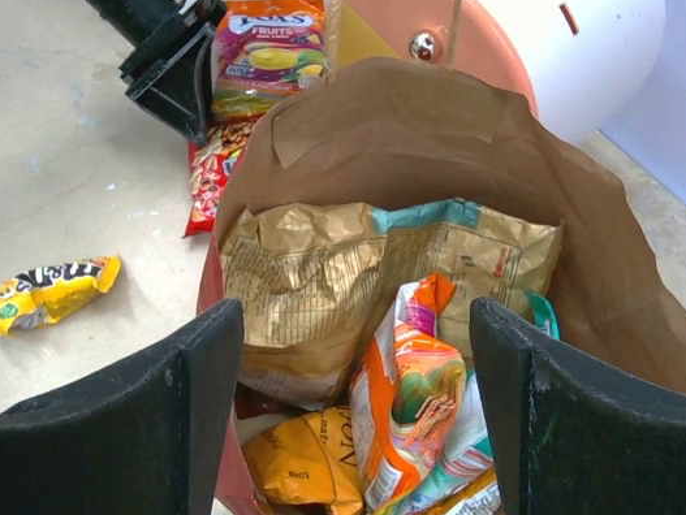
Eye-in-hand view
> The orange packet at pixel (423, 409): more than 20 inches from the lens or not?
no
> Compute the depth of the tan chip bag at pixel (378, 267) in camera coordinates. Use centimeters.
35.7
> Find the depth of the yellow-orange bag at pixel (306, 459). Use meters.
0.319
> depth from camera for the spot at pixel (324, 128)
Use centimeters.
30.7
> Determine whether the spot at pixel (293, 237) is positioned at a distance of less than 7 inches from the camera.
no
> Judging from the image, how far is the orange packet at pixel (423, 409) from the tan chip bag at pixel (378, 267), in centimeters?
10.6
